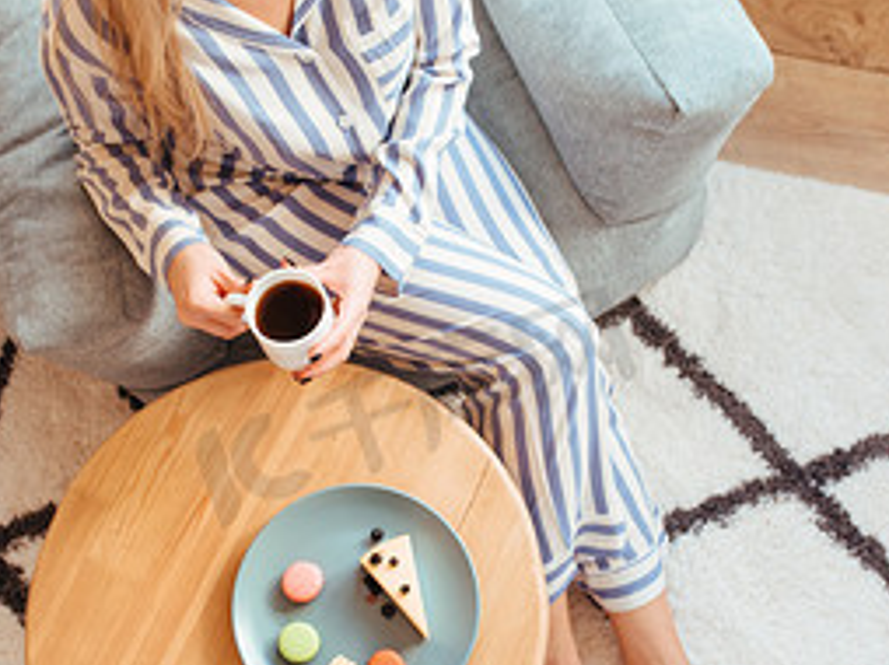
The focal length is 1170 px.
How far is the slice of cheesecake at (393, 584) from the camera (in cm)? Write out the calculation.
Endpoints: (401, 534), (422, 638)
Actual span ≈ 12.5 cm
Span in the image = √((422 - 401)² + (638 - 534)²) = 106 px
Distance from the camera = focal length · actual span / span in the image = 1170 · 12.5 / 106 = 138.0 cm
